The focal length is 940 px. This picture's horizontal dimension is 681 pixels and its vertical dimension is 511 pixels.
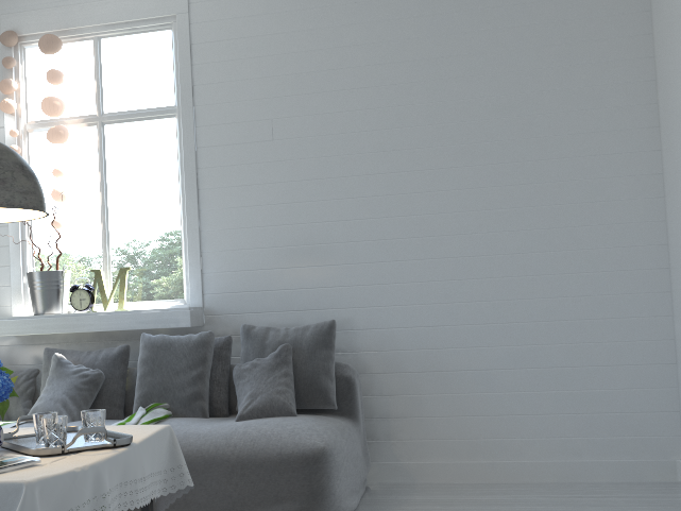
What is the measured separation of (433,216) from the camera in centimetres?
630

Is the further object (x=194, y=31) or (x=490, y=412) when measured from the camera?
(x=194, y=31)

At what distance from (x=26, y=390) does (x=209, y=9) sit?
2.95 metres

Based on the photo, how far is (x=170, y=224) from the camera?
263 inches

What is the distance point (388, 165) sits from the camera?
20.9 ft

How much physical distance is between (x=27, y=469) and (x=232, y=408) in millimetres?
3100

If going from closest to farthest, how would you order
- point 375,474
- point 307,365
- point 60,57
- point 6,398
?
point 6,398 < point 307,365 < point 375,474 < point 60,57

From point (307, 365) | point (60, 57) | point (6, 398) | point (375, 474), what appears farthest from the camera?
point (60, 57)

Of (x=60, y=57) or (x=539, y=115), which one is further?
(x=60, y=57)

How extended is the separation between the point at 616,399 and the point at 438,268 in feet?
4.53

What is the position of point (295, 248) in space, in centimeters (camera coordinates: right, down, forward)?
(-31, -5, 645)

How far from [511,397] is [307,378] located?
4.44 ft

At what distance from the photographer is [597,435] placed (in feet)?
19.9

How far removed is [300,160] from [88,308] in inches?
70.6

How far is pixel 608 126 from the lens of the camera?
20.2 ft

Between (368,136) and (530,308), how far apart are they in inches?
61.3

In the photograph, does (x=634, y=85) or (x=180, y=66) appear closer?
(x=634, y=85)

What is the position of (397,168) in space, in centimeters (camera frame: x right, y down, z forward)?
(38, -58, 636)

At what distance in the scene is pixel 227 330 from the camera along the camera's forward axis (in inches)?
256

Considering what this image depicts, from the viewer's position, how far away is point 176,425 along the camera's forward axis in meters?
5.44

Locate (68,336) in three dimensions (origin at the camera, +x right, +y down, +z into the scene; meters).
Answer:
(-1.97, 0.59, 6.70)

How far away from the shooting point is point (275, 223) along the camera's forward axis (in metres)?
6.48

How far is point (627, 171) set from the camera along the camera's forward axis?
20.1 ft
